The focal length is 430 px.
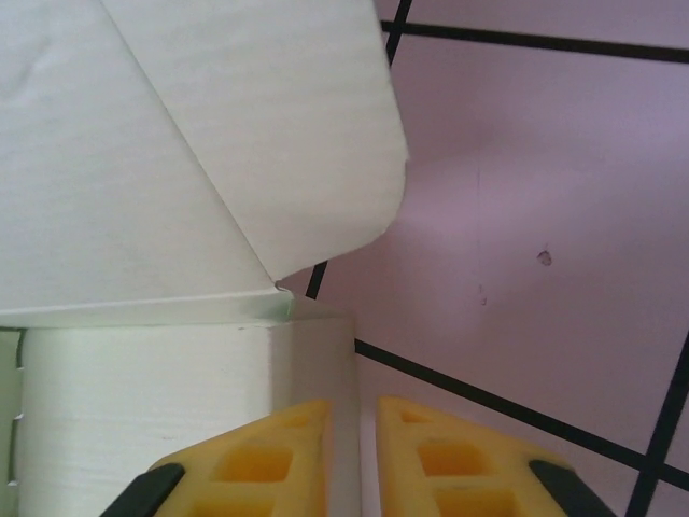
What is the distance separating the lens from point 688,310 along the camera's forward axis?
0.335 ft

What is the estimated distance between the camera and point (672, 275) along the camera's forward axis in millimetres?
104

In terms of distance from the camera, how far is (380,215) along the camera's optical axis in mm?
82

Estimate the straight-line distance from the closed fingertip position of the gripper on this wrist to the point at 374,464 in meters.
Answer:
0.04

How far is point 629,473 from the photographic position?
0.339ft

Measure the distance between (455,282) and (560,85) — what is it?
0.203 ft

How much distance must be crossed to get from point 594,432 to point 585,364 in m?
0.02

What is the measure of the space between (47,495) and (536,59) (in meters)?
0.23

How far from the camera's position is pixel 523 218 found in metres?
0.12

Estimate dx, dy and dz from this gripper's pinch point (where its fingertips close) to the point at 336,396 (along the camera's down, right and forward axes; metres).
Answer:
(0.003, -0.004, 0.026)

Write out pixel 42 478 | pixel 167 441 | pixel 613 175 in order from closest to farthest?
pixel 613 175 → pixel 167 441 → pixel 42 478

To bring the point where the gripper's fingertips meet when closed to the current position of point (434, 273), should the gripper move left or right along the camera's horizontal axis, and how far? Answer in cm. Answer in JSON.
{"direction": "right", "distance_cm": 2.4}

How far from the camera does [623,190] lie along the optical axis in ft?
0.36

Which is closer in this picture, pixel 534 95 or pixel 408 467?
pixel 408 467

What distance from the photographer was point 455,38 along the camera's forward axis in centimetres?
12.9

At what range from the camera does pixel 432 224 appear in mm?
127

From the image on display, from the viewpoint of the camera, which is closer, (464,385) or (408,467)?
(408,467)

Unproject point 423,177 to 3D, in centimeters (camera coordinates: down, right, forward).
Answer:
(-2.6, 2.4, 12.9)

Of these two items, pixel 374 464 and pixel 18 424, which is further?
pixel 18 424

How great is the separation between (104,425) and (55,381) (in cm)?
3.1

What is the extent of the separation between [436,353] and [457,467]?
5.2 cm

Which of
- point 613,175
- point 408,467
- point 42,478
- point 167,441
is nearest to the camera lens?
point 408,467

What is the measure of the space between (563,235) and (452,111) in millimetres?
48

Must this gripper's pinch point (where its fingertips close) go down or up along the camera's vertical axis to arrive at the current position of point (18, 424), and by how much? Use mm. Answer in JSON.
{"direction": "down", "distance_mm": 33}

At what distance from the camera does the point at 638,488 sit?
102mm

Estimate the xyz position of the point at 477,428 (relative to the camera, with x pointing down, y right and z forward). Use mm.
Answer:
(29, 23, 74)

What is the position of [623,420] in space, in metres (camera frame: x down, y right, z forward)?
(0.039, 0.070, 0.105)
